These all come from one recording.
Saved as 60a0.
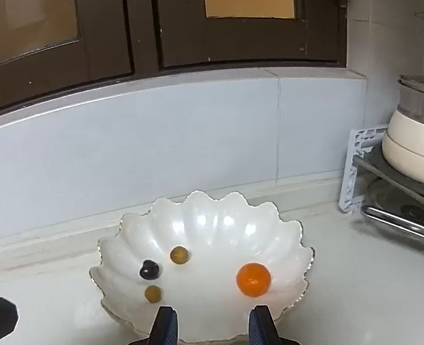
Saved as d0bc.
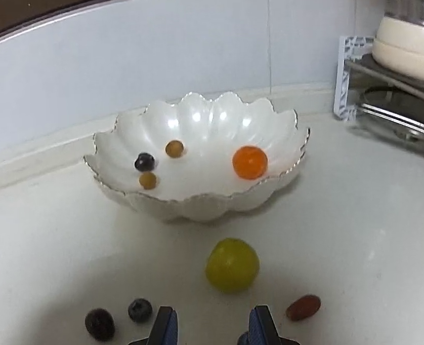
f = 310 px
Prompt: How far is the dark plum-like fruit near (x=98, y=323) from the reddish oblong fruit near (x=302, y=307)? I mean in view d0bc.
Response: About 17.5 cm.

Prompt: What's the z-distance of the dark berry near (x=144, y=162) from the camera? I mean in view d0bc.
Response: About 43.3 cm.

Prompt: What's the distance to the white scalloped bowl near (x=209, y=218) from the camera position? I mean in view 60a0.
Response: About 49.9 cm.

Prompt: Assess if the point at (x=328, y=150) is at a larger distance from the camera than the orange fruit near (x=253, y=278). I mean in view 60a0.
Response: Yes.

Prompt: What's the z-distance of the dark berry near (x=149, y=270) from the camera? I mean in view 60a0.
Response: About 41.6 cm.

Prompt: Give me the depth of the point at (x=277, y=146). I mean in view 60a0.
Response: About 53.3 cm.

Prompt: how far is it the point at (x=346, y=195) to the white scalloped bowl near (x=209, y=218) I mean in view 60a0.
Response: About 25.2 cm.

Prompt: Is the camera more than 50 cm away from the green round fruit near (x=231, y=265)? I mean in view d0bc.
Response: No.

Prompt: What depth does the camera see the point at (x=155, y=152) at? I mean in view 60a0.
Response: About 48.1 cm.

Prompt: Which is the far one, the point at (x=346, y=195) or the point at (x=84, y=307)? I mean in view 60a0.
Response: The point at (x=346, y=195).

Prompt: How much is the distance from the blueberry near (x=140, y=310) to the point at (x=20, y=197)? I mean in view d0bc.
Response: About 33.4 cm.

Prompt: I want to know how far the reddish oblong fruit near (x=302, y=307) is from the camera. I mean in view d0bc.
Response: About 23.5 cm.

